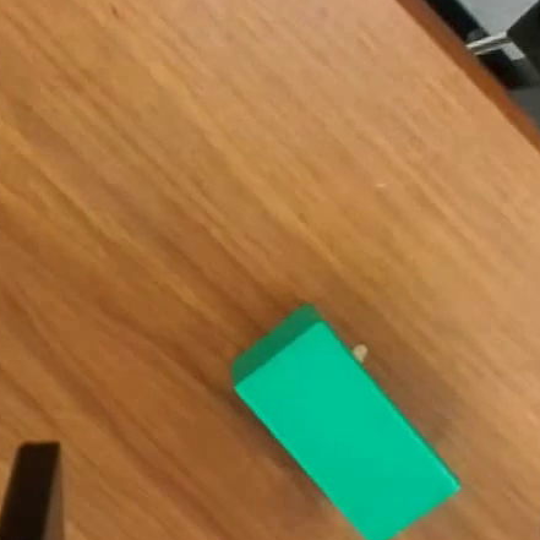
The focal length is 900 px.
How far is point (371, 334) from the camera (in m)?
0.265
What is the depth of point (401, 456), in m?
0.238
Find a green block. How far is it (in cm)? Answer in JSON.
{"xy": [307, 390], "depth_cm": 23.6}
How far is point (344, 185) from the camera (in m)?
0.256
